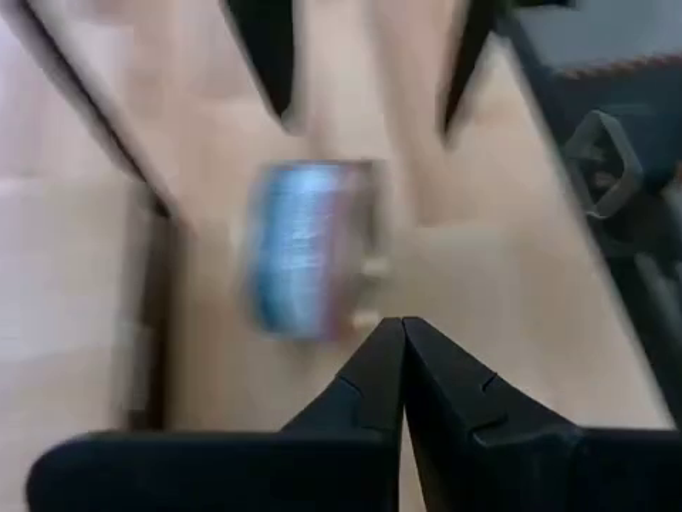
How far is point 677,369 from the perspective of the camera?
0.705 feet

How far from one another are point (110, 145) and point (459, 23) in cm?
26.4

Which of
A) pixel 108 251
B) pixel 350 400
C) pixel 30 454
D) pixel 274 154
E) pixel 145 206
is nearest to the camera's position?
pixel 350 400

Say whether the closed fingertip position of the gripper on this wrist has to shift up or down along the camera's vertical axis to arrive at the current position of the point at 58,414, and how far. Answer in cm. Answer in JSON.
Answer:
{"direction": "down", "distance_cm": 4.2}

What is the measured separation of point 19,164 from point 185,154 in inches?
4.26

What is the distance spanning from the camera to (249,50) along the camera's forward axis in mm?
135

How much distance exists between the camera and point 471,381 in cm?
7.1

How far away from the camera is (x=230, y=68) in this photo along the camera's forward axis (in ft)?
1.10

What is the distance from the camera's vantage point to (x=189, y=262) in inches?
10.33

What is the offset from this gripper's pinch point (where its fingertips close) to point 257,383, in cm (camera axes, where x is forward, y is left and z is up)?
(12.0, 5.6, -4.3)

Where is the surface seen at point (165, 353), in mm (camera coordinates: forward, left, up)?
(239, 90, -50)

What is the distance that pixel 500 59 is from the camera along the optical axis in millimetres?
322

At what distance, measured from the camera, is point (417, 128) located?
0.975ft

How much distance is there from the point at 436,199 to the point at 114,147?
0.21 metres

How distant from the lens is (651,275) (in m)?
0.23

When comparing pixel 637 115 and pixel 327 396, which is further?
pixel 637 115

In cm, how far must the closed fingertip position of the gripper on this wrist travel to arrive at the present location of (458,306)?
13.8

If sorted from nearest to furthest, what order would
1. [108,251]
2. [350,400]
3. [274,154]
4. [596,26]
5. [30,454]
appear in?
[350,400] → [30,454] → [108,251] → [274,154] → [596,26]

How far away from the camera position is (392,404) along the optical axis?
2.52 inches

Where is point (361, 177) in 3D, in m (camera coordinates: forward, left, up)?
(0.181, -0.008, 0.031)

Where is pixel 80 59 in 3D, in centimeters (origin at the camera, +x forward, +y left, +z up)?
(35.0, 19.4, 14.7)

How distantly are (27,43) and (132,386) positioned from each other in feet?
1.03

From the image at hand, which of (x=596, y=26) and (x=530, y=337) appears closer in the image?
(x=530, y=337)

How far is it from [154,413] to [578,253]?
0.23 metres

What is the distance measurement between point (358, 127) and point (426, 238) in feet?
0.30

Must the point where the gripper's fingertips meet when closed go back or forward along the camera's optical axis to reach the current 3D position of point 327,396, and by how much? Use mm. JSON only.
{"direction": "back", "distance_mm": 42}

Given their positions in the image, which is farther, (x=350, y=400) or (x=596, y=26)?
(x=596, y=26)
